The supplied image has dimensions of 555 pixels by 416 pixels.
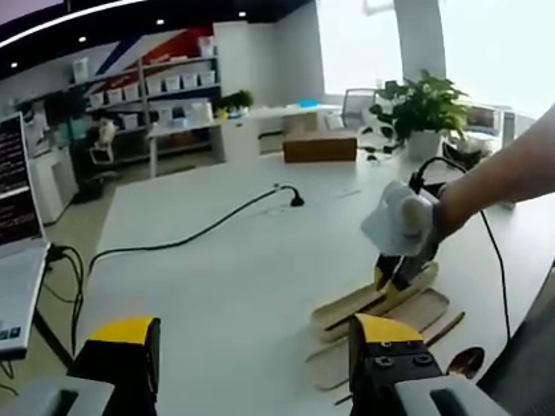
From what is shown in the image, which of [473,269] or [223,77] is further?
[223,77]

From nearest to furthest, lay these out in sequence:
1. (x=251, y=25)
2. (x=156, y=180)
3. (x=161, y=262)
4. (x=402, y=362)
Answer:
(x=402, y=362) < (x=161, y=262) < (x=156, y=180) < (x=251, y=25)

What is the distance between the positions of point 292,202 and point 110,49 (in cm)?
627.3

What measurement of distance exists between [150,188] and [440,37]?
3129 mm

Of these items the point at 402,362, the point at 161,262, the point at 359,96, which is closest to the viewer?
the point at 402,362

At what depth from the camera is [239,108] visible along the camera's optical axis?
339.5 cm

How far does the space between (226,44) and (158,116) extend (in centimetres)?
216.3

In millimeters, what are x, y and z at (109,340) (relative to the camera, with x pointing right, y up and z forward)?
(-61, -50, 81)

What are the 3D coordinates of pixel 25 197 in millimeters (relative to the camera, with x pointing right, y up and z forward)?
(-444, 10, 348)

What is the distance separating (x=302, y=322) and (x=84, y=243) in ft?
9.292

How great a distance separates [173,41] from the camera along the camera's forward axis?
499.1 centimetres

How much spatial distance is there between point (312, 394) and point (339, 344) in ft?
0.272

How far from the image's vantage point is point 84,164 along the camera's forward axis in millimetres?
3966

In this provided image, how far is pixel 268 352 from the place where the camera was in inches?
13.24

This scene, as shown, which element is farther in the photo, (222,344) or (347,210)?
(347,210)

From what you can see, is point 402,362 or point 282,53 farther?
point 282,53

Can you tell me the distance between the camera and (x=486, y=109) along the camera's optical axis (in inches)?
64.33

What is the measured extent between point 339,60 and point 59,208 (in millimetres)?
4924

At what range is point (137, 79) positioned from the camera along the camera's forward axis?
4933 mm

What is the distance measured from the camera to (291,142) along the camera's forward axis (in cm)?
112.3

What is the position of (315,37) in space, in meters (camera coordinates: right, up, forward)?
(0.739, 3.155, 4.533)

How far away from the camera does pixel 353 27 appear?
3602 millimetres

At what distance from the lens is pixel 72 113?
11.083 feet
